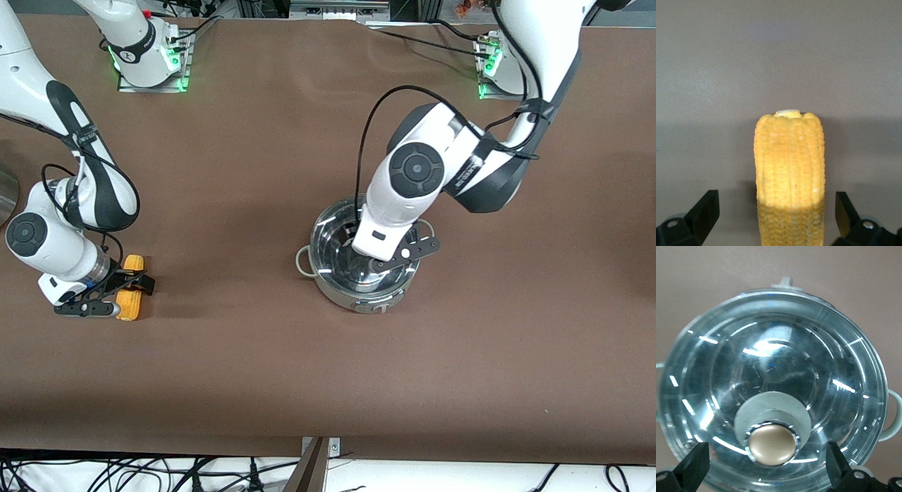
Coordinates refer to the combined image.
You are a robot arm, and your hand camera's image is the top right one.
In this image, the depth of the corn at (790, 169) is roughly 12.5cm.
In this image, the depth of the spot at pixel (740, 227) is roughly 18.1cm.
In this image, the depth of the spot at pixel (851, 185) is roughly 16.5cm.
